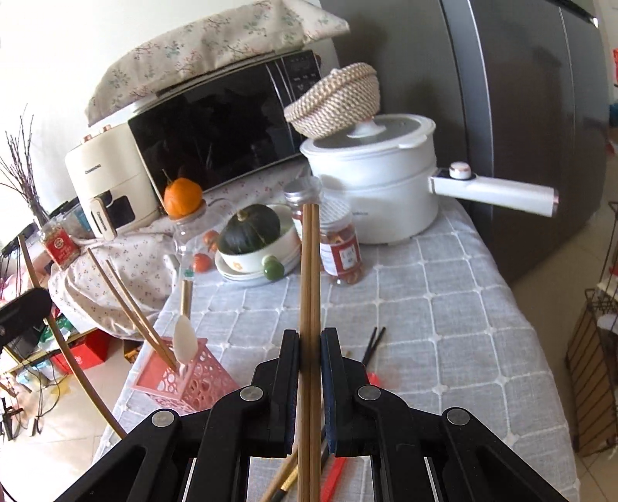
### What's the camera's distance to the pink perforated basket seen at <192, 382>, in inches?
9.7 in

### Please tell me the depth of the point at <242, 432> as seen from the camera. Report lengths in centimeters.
6.1 cm

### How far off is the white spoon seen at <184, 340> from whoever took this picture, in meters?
0.243 m

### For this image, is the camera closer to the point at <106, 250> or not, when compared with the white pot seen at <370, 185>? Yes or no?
no

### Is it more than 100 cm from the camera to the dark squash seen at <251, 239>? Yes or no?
no

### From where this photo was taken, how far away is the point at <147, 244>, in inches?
25.1 in

